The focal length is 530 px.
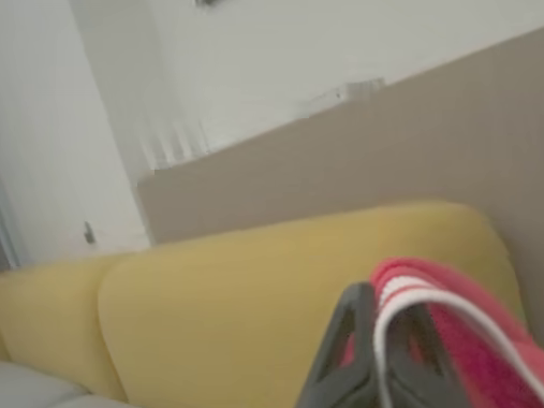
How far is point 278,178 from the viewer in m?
1.293

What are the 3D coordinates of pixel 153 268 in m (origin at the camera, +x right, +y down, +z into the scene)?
(-0.267, 0.154, 1.285)

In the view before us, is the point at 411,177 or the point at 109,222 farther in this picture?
the point at 109,222

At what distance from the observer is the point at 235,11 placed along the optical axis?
1.713 meters

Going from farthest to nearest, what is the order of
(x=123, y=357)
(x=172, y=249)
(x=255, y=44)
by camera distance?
(x=255, y=44) → (x=123, y=357) → (x=172, y=249)

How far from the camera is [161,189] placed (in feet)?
5.783

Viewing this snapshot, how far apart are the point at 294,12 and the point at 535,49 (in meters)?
0.888

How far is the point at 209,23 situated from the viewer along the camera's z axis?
1.827 meters

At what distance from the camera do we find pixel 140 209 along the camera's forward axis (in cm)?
190.7

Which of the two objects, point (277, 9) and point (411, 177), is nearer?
point (411, 177)

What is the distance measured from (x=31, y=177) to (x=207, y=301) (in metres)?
1.920

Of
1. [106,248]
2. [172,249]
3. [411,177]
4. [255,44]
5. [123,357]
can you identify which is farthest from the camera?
[106,248]

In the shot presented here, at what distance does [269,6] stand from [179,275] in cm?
85.5

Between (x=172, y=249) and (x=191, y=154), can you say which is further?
(x=191, y=154)

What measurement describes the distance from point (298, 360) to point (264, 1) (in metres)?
1.139

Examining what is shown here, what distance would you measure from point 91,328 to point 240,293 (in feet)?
2.662

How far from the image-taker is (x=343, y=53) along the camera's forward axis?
140.8 centimetres

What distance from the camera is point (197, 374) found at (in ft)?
3.735

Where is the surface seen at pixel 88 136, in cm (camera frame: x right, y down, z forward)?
(-63.8, -23.3, 205.2)

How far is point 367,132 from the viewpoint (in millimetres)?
1039

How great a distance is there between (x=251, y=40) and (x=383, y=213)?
1043 millimetres

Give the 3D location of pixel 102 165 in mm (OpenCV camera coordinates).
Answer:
(-586, -129, 2023)

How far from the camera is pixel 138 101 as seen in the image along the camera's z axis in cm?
194.6
